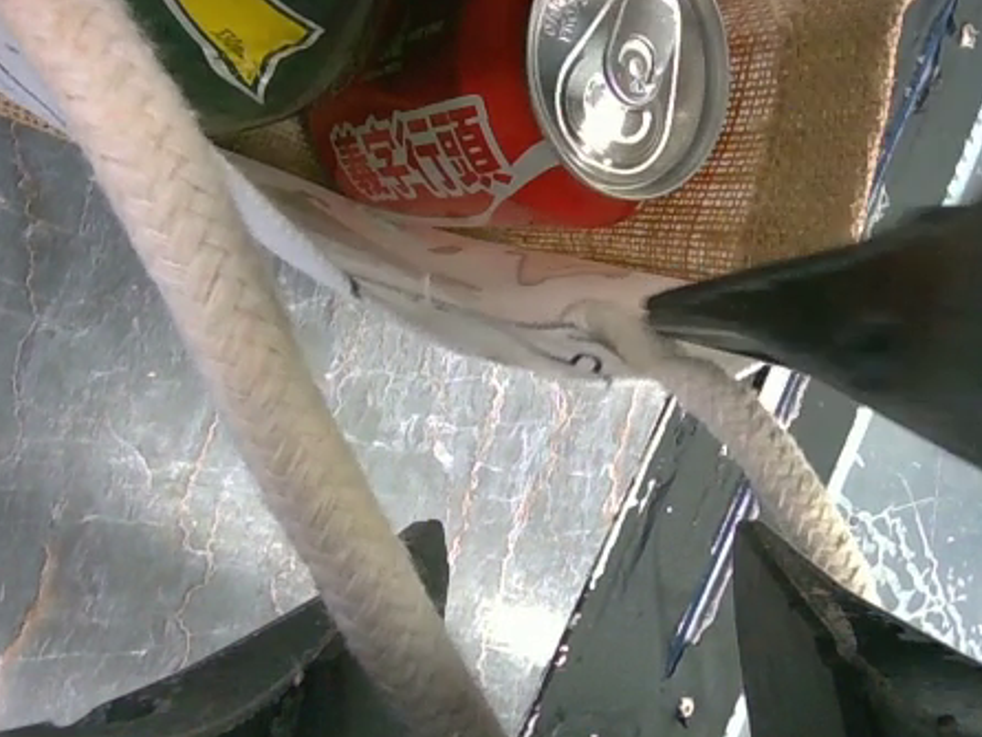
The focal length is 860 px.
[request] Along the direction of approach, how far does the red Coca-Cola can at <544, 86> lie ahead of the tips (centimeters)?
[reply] 7.7cm
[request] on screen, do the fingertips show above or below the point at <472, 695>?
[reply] above
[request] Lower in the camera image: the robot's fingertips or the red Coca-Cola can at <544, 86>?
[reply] the robot's fingertips
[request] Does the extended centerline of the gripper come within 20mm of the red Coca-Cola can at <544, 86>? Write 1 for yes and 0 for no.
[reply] 0
